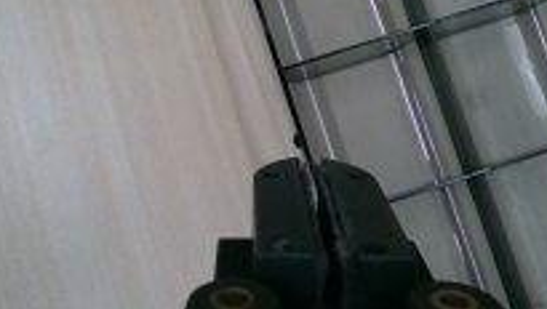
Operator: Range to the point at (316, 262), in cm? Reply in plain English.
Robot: In this image, the depth of the point at (316, 262) is roughly 7.8 cm.
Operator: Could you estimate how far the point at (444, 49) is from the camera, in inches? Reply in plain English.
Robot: Along the camera's viewing axis, the point at (444, 49) is 9.7 in out.
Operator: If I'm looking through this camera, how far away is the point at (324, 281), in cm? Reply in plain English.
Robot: The distance from the camera to the point at (324, 281) is 8.0 cm.
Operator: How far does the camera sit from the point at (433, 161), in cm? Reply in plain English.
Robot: The point at (433, 161) is at a depth of 24.1 cm.
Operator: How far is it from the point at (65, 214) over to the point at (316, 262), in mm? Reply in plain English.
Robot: From the point at (65, 214) to the point at (316, 262) it is 182 mm.
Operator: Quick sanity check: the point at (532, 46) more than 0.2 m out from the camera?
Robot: Yep
